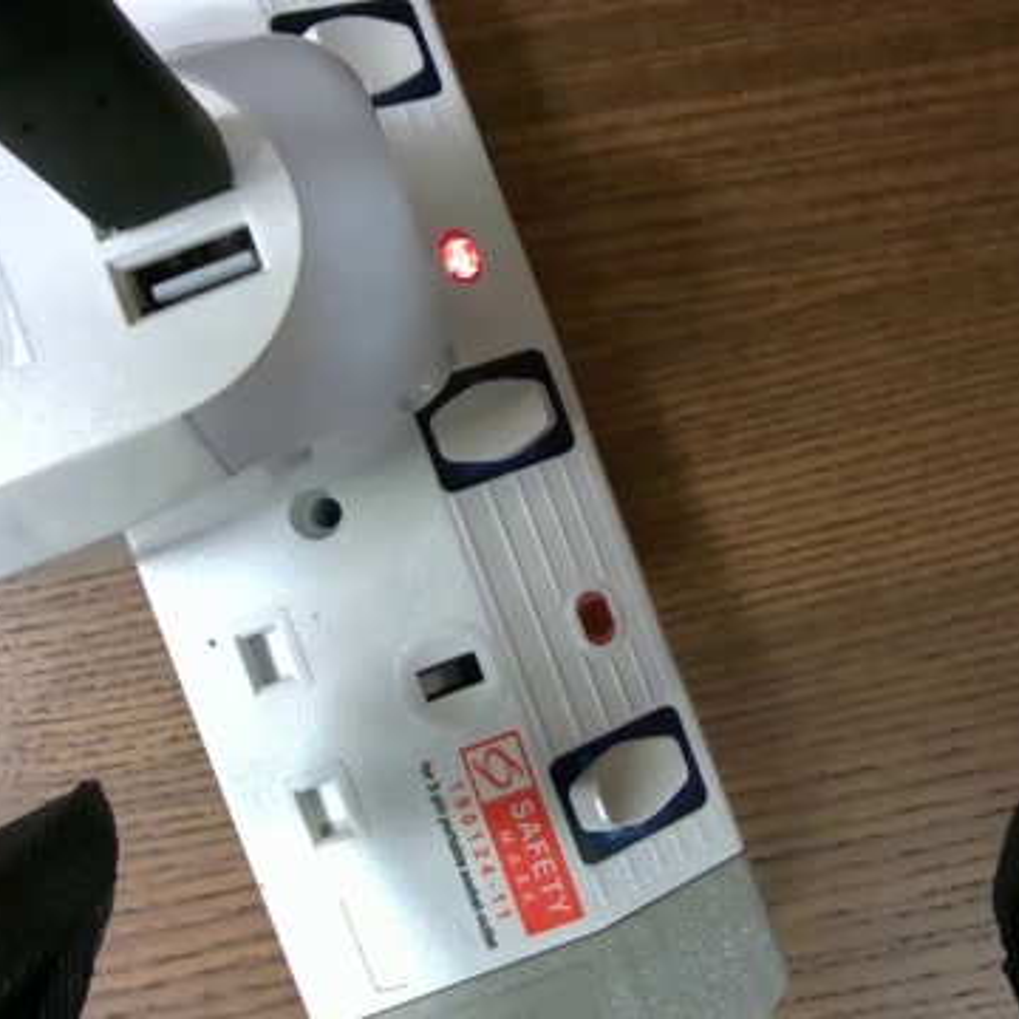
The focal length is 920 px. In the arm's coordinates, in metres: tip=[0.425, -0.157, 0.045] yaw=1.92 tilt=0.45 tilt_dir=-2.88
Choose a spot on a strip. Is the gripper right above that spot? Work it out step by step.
Strip: at (510, 624)
Going straight down, the gripper lands at: (547, 768)
Error right in the picture ≈ -0.005 m
Error up in the picture ≈ 0.020 m
Picture right, in the arm's axes = (cos(yaw), sin(yaw)) = (cos(1.92), sin(1.92)) = (-0.342, 0.940)
Picture up, in the arm's axes = (-sin(yaw), cos(yaw)) = (-0.940, -0.342)
Move = error right * picture right + error up * picture up = -0.005 * (-0.342, 0.940) + 0.020 * (-0.940, -0.342) = (-0.017, -0.012) m
Target = tip + move = (0.425, -0.157) + (-0.017, -0.012) = (0.408, -0.169) m
Length of the move = sqrt((-0.017)^2 + (-0.012)^2) = 0.021 m
Lined up (within 0.02 m)? 0.021 >= 0.02, so no
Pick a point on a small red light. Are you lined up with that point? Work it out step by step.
Small red light: at (462, 261)
Going straight down, the gripper lands at: (547, 768)
Error right in the picture ≈ -0.011 m
Error up in the picture ≈ 0.068 m
Picture right, in the arm's axes = (cos(yaw), sin(yaw)) = (cos(1.92), sin(1.92)) = (-0.342, 0.940)
Picture up, in the arm's axes = (-sin(yaw), cos(yaw)) = (-0.940, -0.342)
Move = error right * picture right + error up * picture up = -0.011 * (-0.342, 0.940) + 0.068 * (-0.940, -0.342) = (-0.060, -0.034) m
Target = tip + move = (0.425, -0.157) + (-0.060, -0.034) = (0.365, -0.191) m
Length of the move = sqrt((-0.060)^2 + (-0.034)^2) = 0.069 m
Lined up (within 0.02 m)? 0.069 >= 0.02, so no
